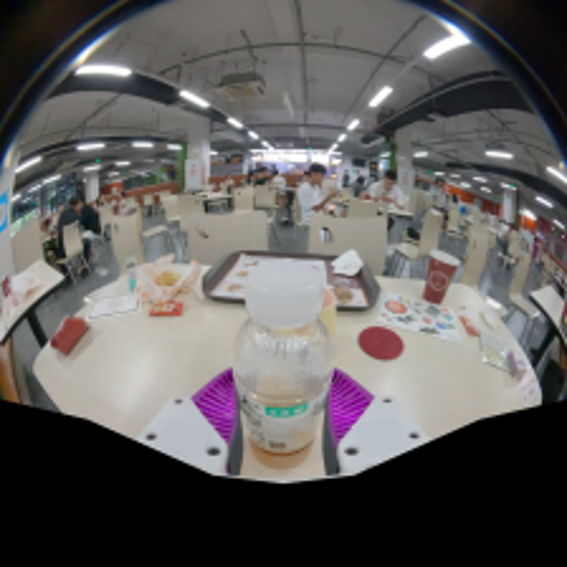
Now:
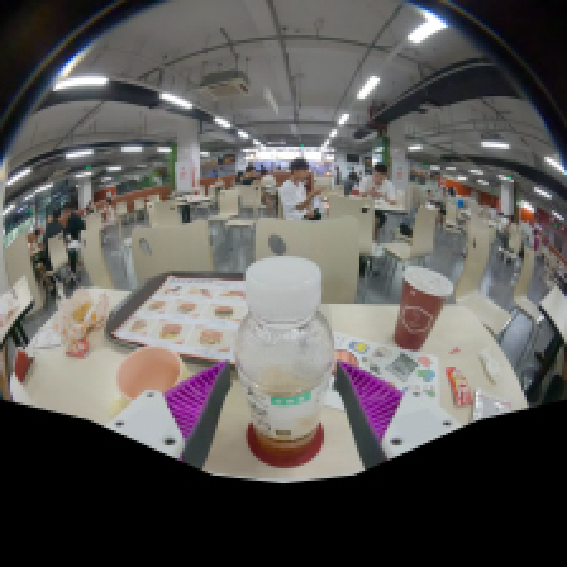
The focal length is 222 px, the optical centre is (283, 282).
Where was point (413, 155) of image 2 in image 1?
[419, 162]
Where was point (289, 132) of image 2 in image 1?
[298, 135]
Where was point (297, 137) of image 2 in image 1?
[305, 140]
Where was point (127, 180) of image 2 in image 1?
[134, 176]
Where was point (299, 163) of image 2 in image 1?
[318, 167]
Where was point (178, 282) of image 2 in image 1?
[252, 258]
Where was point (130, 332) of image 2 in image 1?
[229, 292]
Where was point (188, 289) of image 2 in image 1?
[267, 264]
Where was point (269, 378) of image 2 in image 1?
moved
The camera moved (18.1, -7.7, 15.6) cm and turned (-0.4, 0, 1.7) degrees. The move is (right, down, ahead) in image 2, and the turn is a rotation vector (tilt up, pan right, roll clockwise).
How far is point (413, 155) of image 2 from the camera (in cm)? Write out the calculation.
Same point in image 1: (419, 162)
Lens distortion: too large to triangulate
Estimated depth ≈ 530.8 cm
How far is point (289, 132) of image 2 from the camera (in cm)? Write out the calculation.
Same point in image 1: (298, 135)
Lens distortion: too large to triangulate
Estimated depth ≈ 644.3 cm
